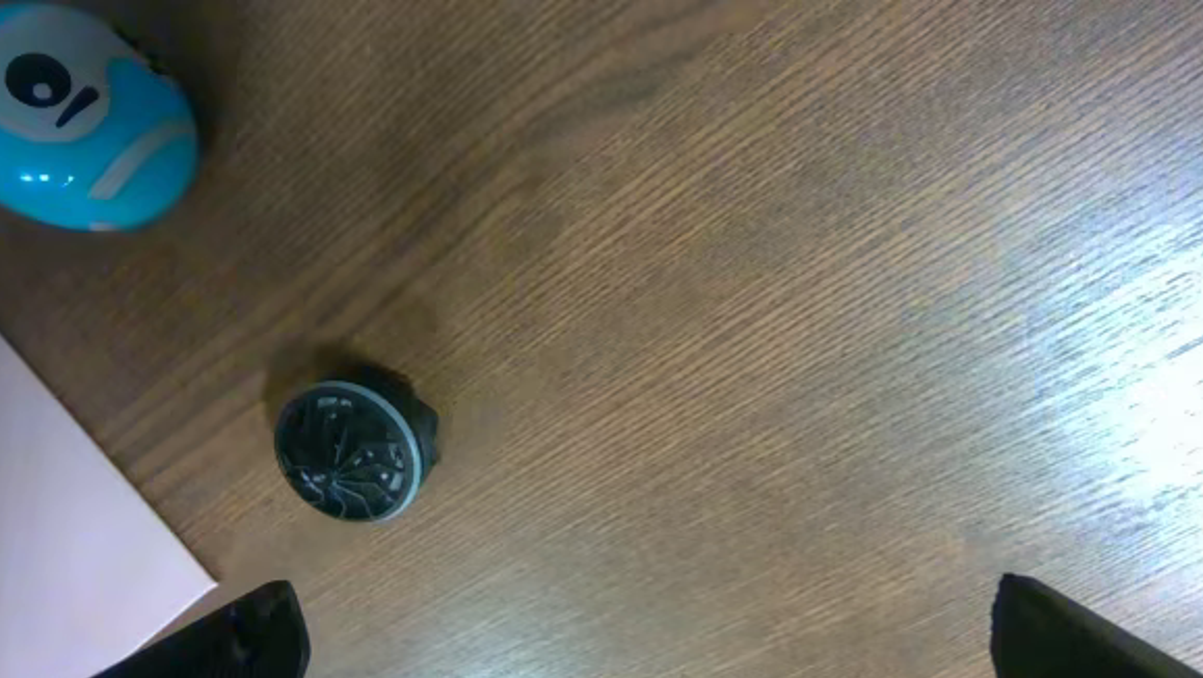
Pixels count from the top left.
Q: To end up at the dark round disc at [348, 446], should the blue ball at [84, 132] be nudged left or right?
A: right
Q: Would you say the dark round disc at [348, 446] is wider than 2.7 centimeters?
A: yes
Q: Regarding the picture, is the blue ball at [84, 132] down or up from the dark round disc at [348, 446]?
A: up
